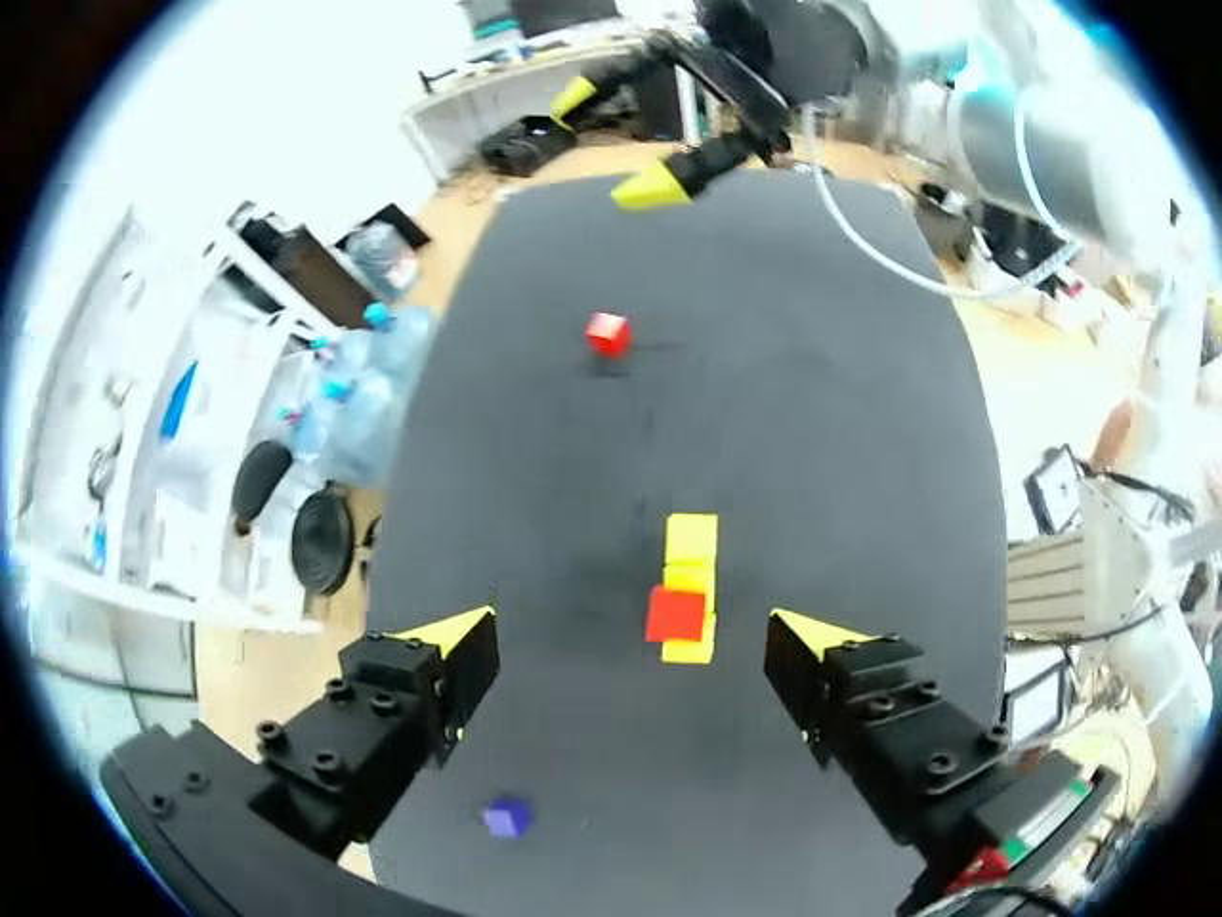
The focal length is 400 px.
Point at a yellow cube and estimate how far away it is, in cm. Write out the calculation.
Location: (690, 530)
Edges: (667, 540), (716, 540)
Apparent size = 716 - 667 = 49 px
Physical size ≈ 3.1 cm
Depth = focal length · physical size / apparent size = 400 · 3.1 / 49 = 25.3 cm
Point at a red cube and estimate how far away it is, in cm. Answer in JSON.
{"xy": [676, 612], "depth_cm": 20.8}
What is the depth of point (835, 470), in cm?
33.1
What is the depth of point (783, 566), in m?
0.314
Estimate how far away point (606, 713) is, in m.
0.299
